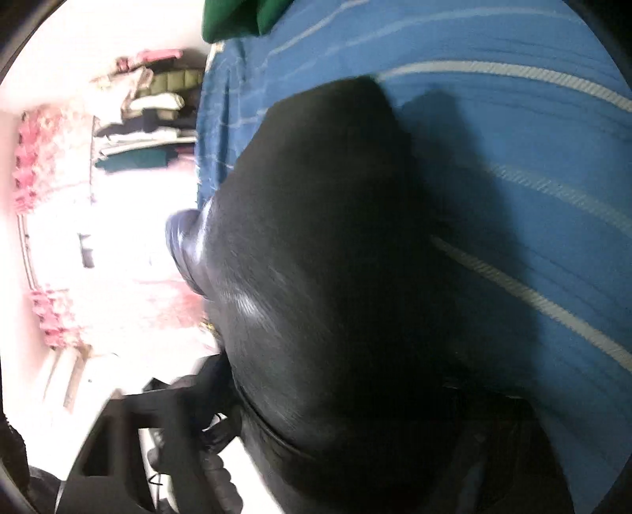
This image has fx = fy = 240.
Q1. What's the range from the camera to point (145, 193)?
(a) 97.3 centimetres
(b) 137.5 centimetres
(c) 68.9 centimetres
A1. b

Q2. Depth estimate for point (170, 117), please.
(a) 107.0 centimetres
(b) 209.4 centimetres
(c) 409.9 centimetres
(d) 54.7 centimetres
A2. a

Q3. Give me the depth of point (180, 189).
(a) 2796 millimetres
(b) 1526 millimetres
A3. b

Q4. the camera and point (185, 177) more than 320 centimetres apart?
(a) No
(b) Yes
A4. a

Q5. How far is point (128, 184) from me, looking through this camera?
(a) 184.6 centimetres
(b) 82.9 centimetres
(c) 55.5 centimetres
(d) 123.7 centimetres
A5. d

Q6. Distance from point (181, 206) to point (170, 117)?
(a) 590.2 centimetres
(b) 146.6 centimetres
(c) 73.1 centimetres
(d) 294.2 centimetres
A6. c

